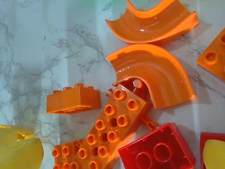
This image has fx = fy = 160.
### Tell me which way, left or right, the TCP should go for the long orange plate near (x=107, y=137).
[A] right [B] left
B

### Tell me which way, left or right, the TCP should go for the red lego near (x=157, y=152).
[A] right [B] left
A

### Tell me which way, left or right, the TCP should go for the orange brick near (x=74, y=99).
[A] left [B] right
A

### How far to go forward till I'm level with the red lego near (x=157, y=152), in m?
0.017 meters

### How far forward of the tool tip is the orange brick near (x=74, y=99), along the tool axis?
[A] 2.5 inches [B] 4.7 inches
A

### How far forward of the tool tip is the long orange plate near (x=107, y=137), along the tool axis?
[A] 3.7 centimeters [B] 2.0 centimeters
A

